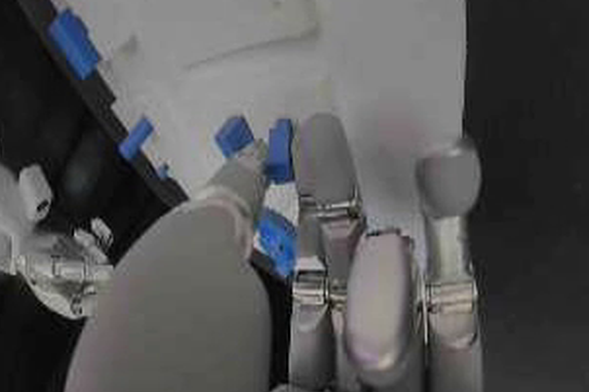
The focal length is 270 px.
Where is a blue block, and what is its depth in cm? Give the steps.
Position in the image: (235, 133)
Endpoints: (217, 145), (248, 124)
Apparent size = sqrt((248 - 217)^2 + (145 - 124)^2) = 37 px
Physical size ≈ 1.9 cm
Distance = focal length * physical size / apparent size = 270 * 1.9 / 37 = 13.9 cm
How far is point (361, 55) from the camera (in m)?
0.085
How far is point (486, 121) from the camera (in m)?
0.073
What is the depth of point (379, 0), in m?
0.067
